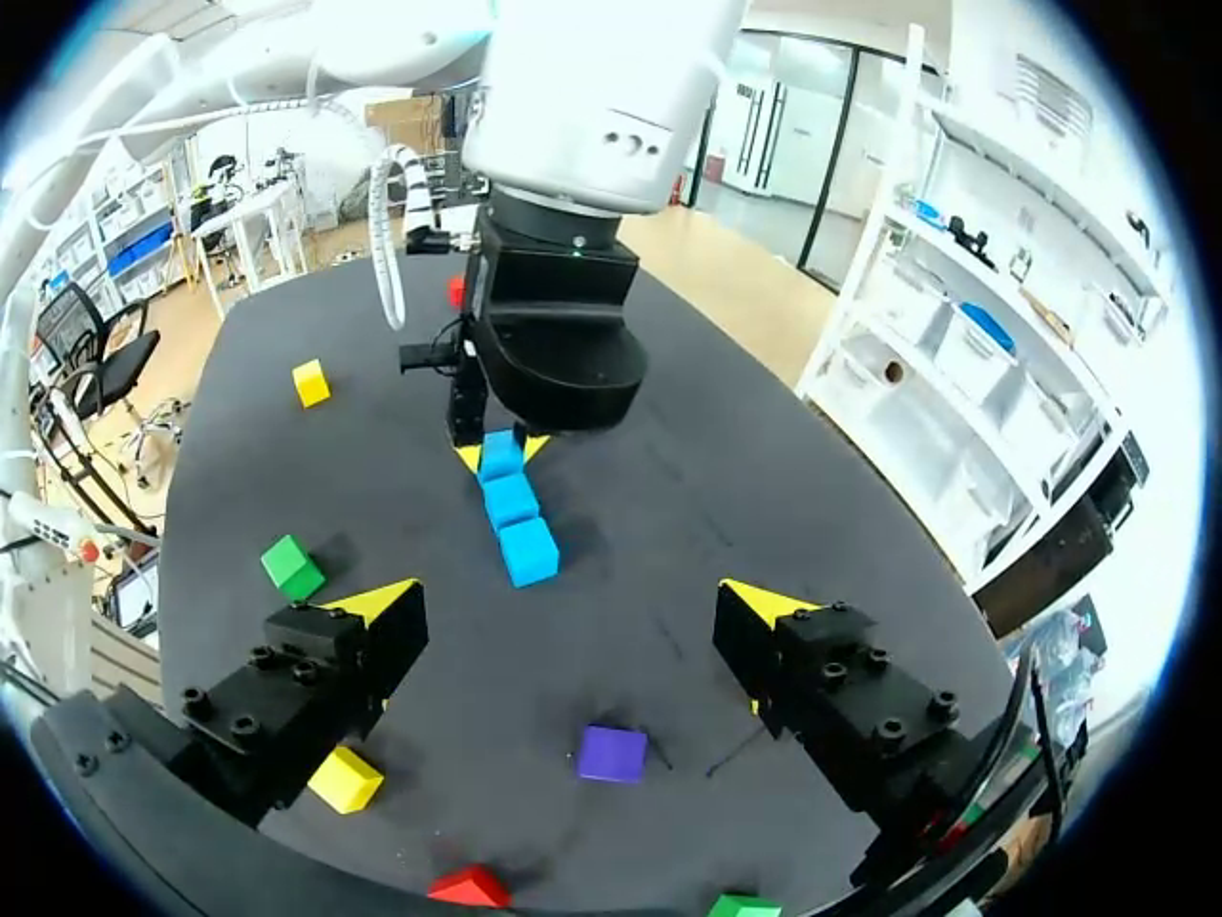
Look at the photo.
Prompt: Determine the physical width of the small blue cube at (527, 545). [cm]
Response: 3.2 cm

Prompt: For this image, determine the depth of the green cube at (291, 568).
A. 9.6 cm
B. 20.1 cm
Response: B

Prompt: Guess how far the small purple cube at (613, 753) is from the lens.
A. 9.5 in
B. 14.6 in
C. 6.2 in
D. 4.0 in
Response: C

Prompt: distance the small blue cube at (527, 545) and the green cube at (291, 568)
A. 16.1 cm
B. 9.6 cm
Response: A

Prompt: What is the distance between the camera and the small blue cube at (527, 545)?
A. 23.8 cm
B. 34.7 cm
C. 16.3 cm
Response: A

